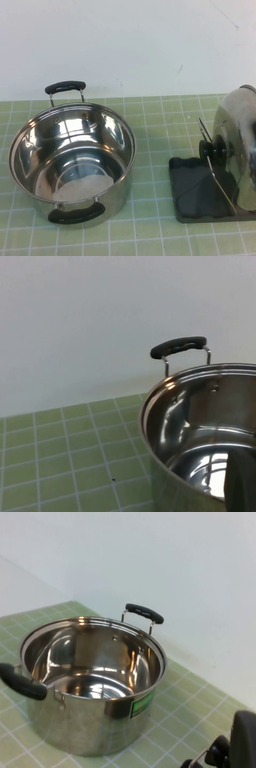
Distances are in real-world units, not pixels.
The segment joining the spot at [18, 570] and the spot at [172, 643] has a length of 65.9 cm.
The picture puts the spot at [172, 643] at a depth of 77.8 cm.
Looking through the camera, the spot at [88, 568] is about 90.3 cm away.
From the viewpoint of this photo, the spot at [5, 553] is 120.4 cm away.
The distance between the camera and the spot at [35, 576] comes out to 110.8 cm.
